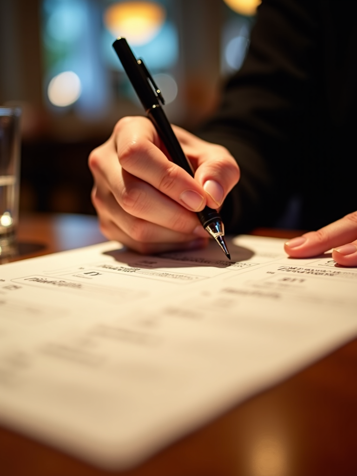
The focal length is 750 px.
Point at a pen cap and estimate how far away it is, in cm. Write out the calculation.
Pixel: (135, 74)
Edges: (117, 39), (152, 106)
Apparent size = sqrt((152 - 117)^2 + (106 - 39)^2) = 76 px
True size ≈ 4.0 cm
Distance from the camera = focal length * true size / apparent size = 750 * 4.0 / 76 = 39.5 cm
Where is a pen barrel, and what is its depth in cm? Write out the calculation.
Pixel: (178, 157)
Edges: (153, 107), (212, 221)
Apparent size = sqrt((212 - 153)^2 + (221 - 107)^2) = 128 px
True size ≈ 6.7 cm
Distance from the camera = focal length * true size / apparent size = 750 * 6.7 / 128 = 39.3 cm
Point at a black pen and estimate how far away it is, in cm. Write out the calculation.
Pixel: (164, 129)
Edges: (118, 38), (229, 259)
Apparent size = sqrt((229 - 118)^2 + (259 - 38)^2) = 247 px
True size ≈ 13.1 cm
Distance from the camera = focal length * true size / apparent size = 750 * 13.1 / 247 = 39.8 cm
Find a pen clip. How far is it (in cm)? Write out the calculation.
Pixel: (151, 81)
Edges: (139, 59), (164, 103)
Apparent size = sqrt((164 - 139)^2 + (103 - 59)^2) = 51 px
True size ≈ 2.7 cm
Distance from the camera = focal length * true size / apparent size = 750 * 2.7 / 51 = 39.7 cm
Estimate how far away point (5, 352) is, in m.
0.271
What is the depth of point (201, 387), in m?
0.247
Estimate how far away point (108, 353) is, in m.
0.266
